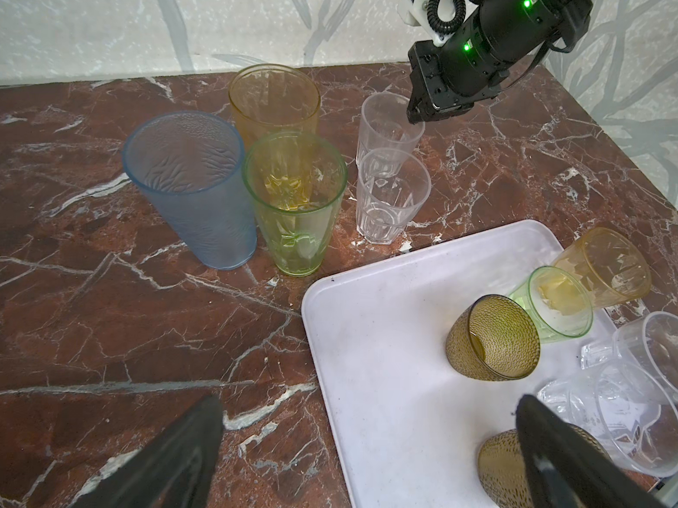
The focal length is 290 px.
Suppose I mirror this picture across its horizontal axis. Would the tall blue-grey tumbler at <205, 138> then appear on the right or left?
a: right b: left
b
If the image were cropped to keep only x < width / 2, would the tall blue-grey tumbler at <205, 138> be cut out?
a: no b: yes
a
